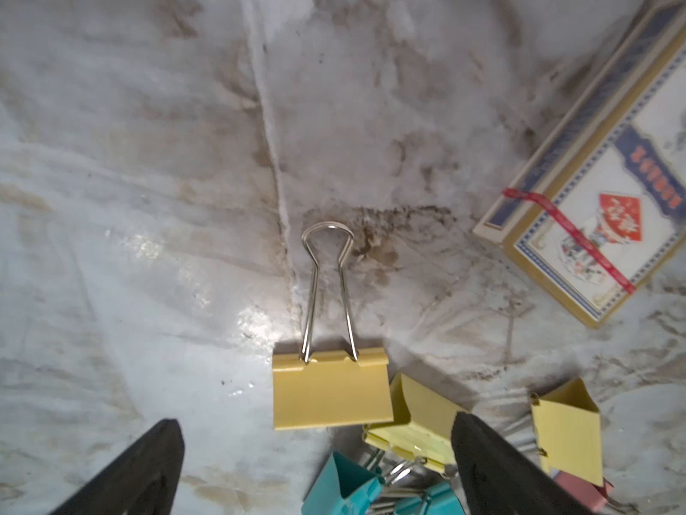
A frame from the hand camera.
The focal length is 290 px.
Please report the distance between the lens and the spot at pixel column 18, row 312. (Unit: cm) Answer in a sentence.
Along the camera's viewing axis, the spot at pixel column 18, row 312 is 10.2 cm out.
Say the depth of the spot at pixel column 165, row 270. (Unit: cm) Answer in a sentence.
The depth at the spot at pixel column 165, row 270 is 10.7 cm.
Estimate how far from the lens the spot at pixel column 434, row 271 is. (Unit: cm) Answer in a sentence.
The depth at the spot at pixel column 434, row 271 is 12.6 cm.
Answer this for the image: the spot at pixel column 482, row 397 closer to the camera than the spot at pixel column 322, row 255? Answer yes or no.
No.
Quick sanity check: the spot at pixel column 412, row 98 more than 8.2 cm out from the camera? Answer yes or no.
Yes.
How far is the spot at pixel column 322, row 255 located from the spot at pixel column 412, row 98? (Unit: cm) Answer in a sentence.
The segment joining the spot at pixel column 322, row 255 and the spot at pixel column 412, row 98 has a length of 6.1 cm.
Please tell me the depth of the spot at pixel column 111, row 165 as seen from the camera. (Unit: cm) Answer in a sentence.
The range from the camera to the spot at pixel column 111, row 165 is 9.4 cm.
